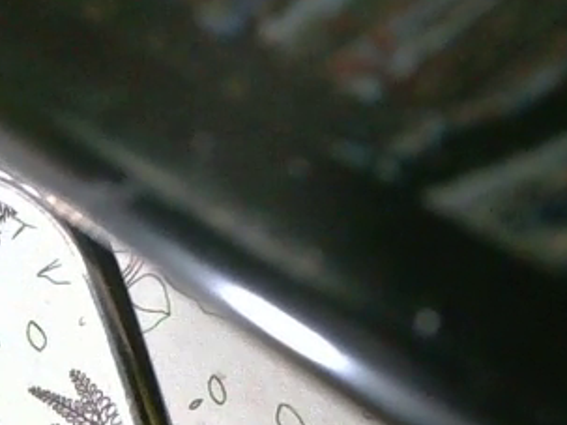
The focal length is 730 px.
What is the true 3D distance from the point at (182, 307) to the point at (206, 315)?
Answer: 4 mm
What is the true 3D distance from the point at (197, 392) to the point at (158, 366)?
Answer: 8 mm
How far are the point at (0, 420) and the point at (87, 351) from each other?
Answer: 19 mm
Tell me how far into the scene the point at (182, 307) sits, measured from the camera.
(1) 55 mm
(2) 115 mm
Answer: (2)
